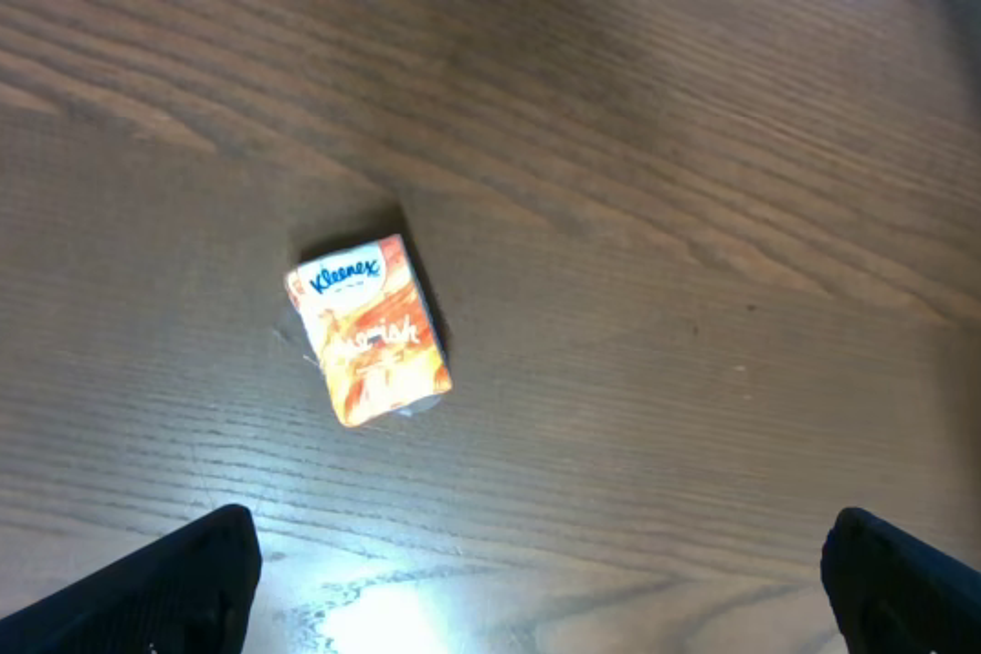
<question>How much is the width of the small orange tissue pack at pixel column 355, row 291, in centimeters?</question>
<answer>Something like 5.1 centimeters.</answer>
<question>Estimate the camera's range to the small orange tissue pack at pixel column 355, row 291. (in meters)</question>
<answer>Depth: 0.256 meters.</answer>
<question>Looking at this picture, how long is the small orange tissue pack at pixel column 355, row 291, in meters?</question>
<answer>0.073 meters, roughly.</answer>
